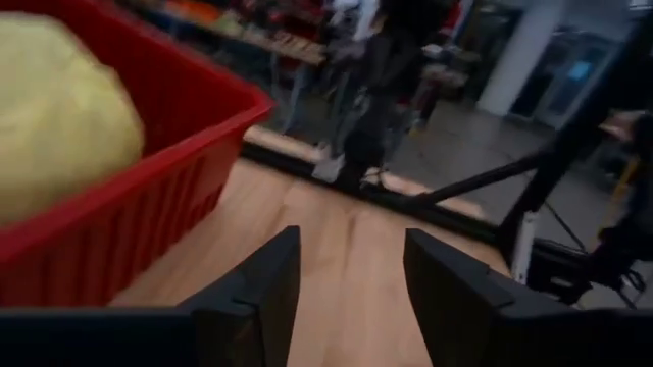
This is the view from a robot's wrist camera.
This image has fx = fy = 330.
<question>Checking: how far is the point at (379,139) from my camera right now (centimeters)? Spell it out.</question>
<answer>Sixty-six centimetres.</answer>
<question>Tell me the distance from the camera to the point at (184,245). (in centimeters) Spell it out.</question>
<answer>Forty-eight centimetres.</answer>
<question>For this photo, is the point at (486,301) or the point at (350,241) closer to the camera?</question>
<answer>The point at (486,301).</answer>
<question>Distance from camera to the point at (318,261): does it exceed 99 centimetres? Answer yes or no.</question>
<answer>No.</answer>
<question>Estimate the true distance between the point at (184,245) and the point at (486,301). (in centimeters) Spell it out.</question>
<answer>Forty-nine centimetres.</answer>
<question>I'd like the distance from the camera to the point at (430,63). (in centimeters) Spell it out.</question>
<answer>Thirty-nine centimetres.</answer>
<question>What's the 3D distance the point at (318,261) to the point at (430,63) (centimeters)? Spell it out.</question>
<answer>Thirty-four centimetres.</answer>
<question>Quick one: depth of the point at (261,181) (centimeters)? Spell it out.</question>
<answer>Sixty-nine centimetres.</answer>
